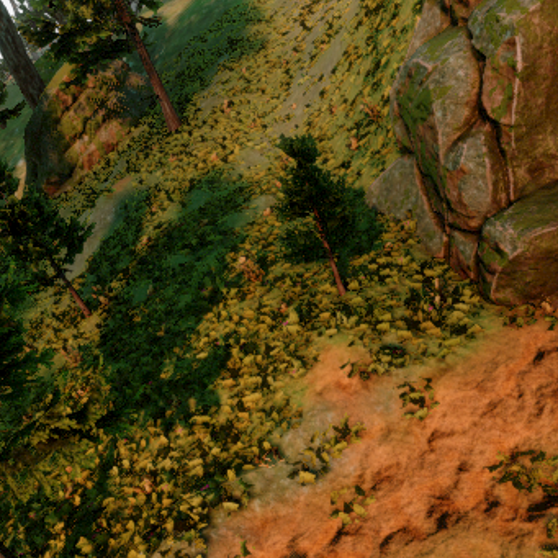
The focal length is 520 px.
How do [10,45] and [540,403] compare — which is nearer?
[540,403]

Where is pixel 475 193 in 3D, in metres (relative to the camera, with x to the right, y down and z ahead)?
(3.90, -1.66, 10.88)

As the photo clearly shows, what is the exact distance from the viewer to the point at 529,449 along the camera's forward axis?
827 centimetres

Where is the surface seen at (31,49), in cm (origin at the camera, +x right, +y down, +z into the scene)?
(-3602, -3297, 7652)

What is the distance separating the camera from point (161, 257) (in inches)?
720

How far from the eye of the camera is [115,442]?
1173cm

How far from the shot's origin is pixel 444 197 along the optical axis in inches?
461

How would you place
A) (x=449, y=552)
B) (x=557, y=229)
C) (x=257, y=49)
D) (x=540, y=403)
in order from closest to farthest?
(x=449, y=552)
(x=540, y=403)
(x=557, y=229)
(x=257, y=49)

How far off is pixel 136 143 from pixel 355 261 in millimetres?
21351

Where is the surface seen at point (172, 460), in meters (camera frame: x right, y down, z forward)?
(-2.26, 3.85, 10.68)

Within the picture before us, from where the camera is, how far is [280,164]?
21357 millimetres

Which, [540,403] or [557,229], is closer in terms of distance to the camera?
[540,403]

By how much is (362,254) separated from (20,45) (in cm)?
3016

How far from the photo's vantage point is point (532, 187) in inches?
412

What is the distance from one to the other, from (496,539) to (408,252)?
699cm

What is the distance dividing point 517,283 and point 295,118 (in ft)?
50.5

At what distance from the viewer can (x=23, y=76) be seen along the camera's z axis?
108ft

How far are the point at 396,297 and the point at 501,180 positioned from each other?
9.94 ft

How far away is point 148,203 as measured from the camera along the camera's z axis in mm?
23257

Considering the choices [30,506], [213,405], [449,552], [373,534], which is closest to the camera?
[449,552]

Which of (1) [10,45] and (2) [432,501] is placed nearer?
(2) [432,501]

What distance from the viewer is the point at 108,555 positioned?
9.53 m

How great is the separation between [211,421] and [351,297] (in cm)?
411
